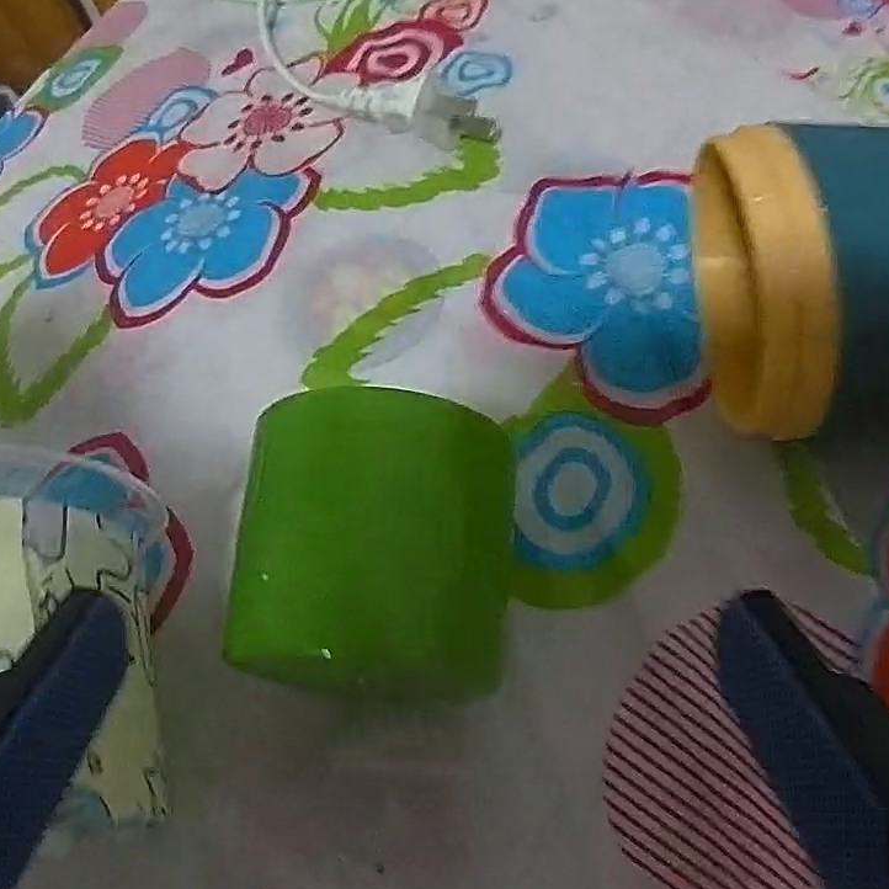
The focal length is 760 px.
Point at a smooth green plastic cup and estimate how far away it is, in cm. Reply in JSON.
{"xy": [373, 554], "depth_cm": 11.5}
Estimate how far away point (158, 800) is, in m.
0.121
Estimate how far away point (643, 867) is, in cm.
11.6
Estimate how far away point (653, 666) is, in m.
0.136
